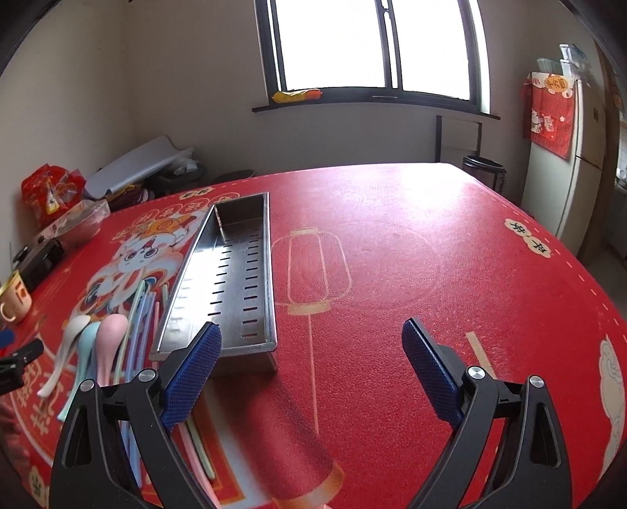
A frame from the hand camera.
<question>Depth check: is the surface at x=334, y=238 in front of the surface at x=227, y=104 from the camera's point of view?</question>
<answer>Yes.</answer>
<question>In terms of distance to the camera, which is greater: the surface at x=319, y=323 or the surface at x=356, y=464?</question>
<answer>The surface at x=319, y=323.</answer>
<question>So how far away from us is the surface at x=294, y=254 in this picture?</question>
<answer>I'd estimate 29.2 cm.</answer>
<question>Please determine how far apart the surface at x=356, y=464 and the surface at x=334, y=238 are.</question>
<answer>~25.5 cm</answer>
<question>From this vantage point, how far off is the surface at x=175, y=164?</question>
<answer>About 97.3 cm.</answer>
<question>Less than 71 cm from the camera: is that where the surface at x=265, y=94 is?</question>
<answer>No.</answer>
